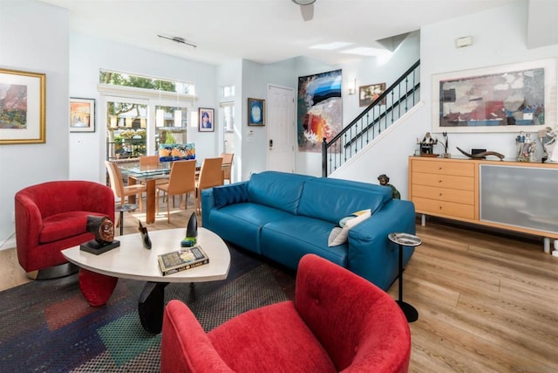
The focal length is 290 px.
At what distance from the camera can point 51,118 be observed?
3678 mm

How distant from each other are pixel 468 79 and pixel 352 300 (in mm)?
4029

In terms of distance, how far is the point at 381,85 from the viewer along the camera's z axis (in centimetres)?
597

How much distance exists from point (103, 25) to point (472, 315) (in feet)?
18.8

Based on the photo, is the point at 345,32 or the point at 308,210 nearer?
the point at 308,210

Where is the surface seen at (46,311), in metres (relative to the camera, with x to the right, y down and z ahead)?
(-1.73, 0.93, 2.19)

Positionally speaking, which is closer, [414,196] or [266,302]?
[266,302]

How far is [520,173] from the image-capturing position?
10.8 ft

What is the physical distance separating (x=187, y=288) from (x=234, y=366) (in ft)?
5.15

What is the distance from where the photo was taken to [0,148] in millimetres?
3330

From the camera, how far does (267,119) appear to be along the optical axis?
6922mm

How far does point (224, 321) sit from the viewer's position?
210 centimetres

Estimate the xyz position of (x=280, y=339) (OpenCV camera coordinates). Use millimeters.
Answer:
(6, 647, 1246)

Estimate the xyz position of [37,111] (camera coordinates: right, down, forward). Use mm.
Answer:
(-2911, -902, 3535)

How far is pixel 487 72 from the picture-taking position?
12.4 feet

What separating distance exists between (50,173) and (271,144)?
14.5ft

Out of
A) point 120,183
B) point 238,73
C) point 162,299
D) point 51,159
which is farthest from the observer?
point 238,73

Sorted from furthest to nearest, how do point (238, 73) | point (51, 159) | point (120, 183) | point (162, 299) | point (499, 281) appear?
point (238, 73) → point (120, 183) → point (51, 159) → point (499, 281) → point (162, 299)

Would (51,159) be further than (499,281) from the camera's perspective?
Yes

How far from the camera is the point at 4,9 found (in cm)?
326

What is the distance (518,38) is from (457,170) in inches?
67.3

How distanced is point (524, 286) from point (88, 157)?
6131 mm

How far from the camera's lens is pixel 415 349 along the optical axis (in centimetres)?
182
